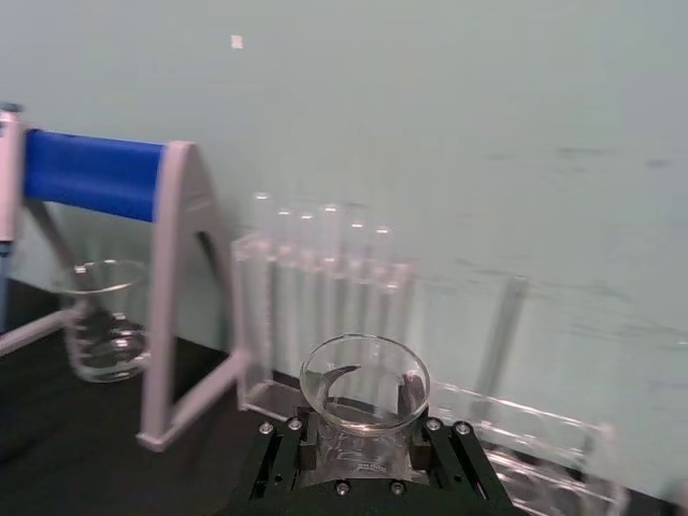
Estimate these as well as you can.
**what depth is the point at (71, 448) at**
381 millimetres from the camera.

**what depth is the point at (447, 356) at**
405 millimetres from the camera.

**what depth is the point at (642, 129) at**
286 millimetres from the camera.

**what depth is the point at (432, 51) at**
325 millimetres from the camera.

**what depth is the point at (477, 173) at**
340 millimetres from the camera.

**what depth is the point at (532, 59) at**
300 millimetres from the camera.

